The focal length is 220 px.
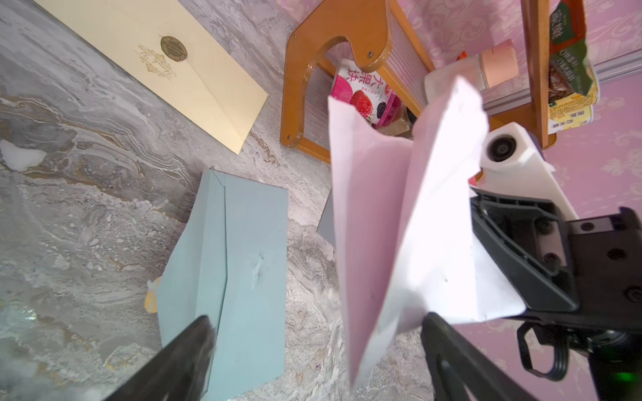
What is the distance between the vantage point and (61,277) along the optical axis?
0.537ft

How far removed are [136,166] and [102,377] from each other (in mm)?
158

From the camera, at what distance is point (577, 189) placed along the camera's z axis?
50.6 cm

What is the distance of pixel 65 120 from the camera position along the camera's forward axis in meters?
0.177

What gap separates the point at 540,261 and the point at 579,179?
23.46 inches

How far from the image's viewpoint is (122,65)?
0.207 meters

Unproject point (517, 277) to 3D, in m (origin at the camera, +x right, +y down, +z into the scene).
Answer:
(0.111, 0.042, 0.126)

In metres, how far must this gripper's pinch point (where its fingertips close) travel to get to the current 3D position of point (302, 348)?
0.255

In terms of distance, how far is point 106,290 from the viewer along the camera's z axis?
0.179m

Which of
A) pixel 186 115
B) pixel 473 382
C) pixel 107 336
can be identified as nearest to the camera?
pixel 473 382

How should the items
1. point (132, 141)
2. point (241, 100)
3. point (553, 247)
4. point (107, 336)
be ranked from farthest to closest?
point (241, 100), point (132, 141), point (107, 336), point (553, 247)

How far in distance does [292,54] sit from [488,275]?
0.363m

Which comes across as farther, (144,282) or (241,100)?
(241,100)

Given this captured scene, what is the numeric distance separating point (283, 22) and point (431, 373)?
45.8 centimetres

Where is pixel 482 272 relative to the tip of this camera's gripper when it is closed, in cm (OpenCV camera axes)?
(9.2, -1.1, 3.1)

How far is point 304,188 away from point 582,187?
2.068ft

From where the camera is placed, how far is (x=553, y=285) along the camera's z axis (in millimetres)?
118

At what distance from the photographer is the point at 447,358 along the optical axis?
0.256 ft

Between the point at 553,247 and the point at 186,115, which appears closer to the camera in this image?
the point at 553,247

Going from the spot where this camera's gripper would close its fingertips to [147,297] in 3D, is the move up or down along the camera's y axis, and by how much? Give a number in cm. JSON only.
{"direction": "down", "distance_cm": 3.0}

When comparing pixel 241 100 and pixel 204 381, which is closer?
pixel 204 381

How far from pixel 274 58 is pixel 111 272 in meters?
0.324

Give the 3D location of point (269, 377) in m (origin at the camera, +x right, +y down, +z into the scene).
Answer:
(-0.058, 0.200, 0.266)

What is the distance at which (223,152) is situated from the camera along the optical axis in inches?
10.56

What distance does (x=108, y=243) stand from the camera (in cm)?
18.4

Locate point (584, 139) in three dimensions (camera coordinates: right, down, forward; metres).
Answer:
(0.609, -0.124, 0.512)

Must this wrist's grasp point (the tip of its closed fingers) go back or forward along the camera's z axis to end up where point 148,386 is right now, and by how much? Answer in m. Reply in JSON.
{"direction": "back", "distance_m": 0.034}
